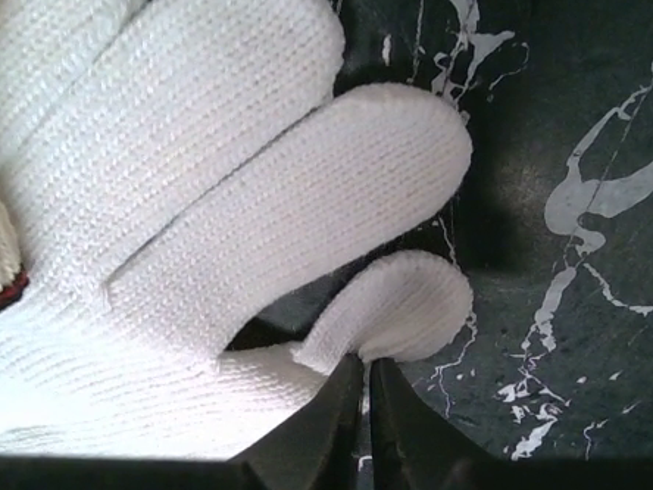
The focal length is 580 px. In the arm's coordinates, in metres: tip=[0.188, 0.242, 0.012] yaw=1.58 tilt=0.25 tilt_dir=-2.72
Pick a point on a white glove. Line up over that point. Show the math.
White glove: pixel (399, 305)
Spot straight below the gripper: (369, 357)
Error right in the image ≈ 0.008 m
Error up in the image ≈ 0.024 m
Image right, in the arm's axes = (cos(yaw), sin(yaw)) = (cos(1.58), sin(1.58)) = (-0.009, 1.000)
Image up, in the arm's axes = (-sin(yaw), cos(yaw)) = (-1.000, -0.009)
Move = error right × image right + error up × image up = 0.008 × (-0.009, 1.000) + 0.024 × (-1.000, -0.009) = (-0.024, 0.008) m
Goal = tip + move = (0.188, 0.242) + (-0.024, 0.008) = (0.164, 0.250) m
Length of the move = √((-0.024)² + 0.008²) = 0.025 m
Lined up before the move (within 0.02 m)? 0.025 ≥ 0.02, so no
